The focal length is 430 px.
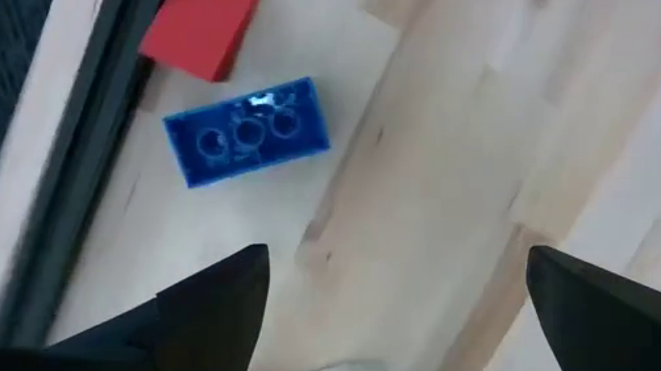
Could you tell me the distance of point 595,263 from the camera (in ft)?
0.759

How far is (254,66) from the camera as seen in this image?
0.627ft

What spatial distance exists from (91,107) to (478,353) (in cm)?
23.4

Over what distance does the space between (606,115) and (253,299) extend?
204 mm

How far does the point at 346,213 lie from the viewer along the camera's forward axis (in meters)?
0.213

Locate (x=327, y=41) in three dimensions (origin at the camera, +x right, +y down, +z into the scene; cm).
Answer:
(-0.1, -6.4, 19.0)

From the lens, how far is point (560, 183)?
21.6 centimetres

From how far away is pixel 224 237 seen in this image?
0.212 metres

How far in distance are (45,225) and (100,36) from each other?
0.087 m

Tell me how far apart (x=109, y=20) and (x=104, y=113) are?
38 millimetres

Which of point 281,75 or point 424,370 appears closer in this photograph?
point 281,75

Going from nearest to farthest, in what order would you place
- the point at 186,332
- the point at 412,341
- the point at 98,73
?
the point at 186,332, the point at 98,73, the point at 412,341

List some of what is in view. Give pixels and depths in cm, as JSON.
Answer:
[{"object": "red block", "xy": [208, 11], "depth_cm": 16.7}, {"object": "blue block", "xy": [246, 145], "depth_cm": 17.8}]

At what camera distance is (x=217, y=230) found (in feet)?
0.692

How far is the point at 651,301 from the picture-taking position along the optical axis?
0.220 ft

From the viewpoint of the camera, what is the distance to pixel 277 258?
217 millimetres

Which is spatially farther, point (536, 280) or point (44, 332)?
point (44, 332)

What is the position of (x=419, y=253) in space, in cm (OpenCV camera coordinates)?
(4.7, 3.6, 22.2)
